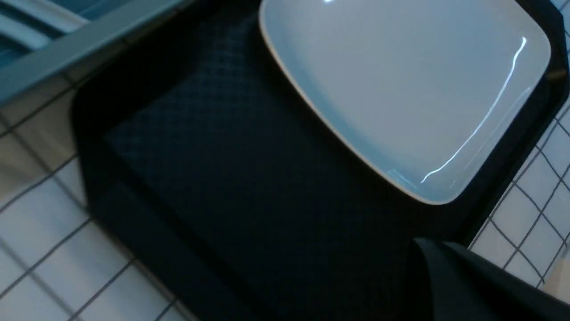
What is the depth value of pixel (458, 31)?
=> 39.1 centimeters.
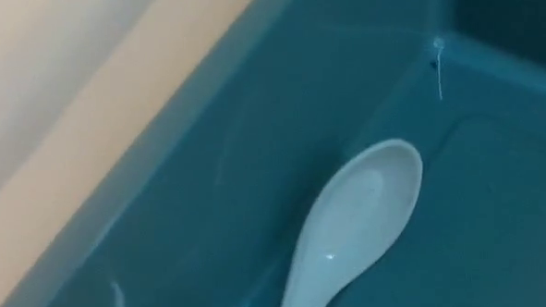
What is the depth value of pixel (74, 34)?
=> 25.0 centimeters.
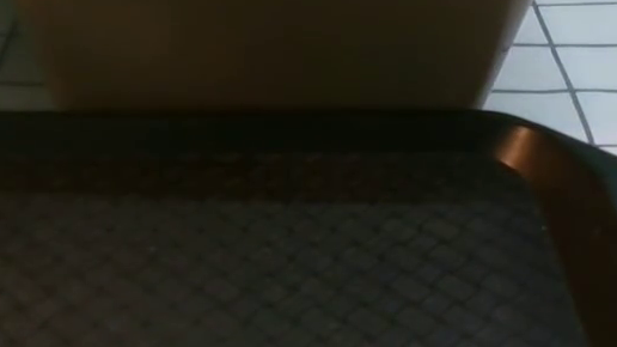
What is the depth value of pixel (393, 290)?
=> 34.7 centimeters.
